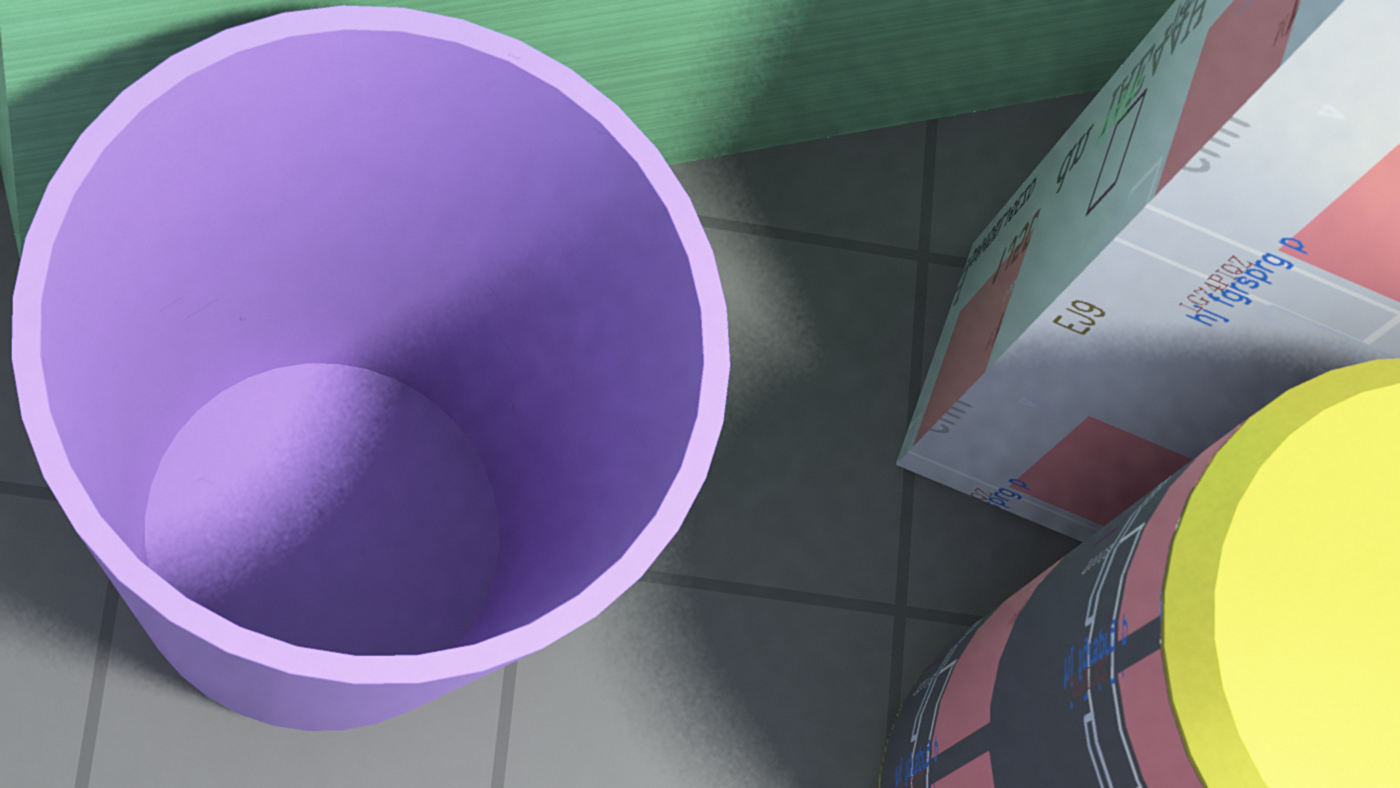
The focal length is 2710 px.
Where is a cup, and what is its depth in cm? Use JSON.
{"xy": [367, 357], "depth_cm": 39.0}
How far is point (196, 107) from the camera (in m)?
0.32
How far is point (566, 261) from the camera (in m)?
0.34
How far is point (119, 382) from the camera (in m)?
0.35
